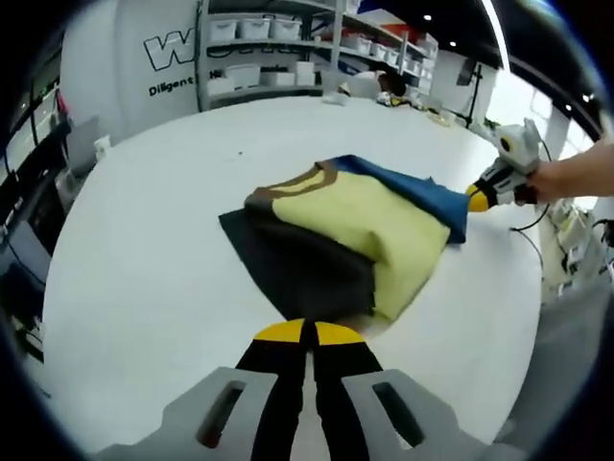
- the round white table at (144, 268) depth value: 17.3 centimeters
- Euclidean the garment at (355, 235)–the round white table at (144, 268): 23.7 centimeters
- depth at the garment at (355, 235): 19.0 centimeters
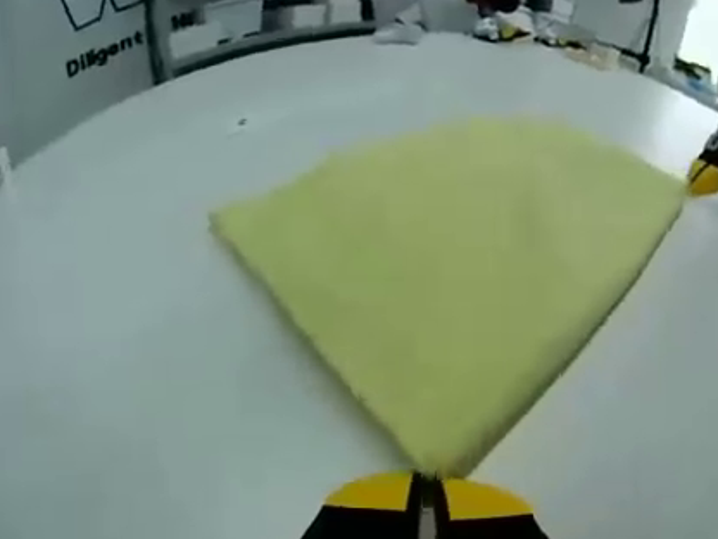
- the yellow cloth at (449, 254) depth value: 19.7 centimeters
- Euclidean the yellow cloth at (449, 254)–pixel (371, 171): 10.7 centimeters
- depth at pixel (308, 500): 11.2 centimeters
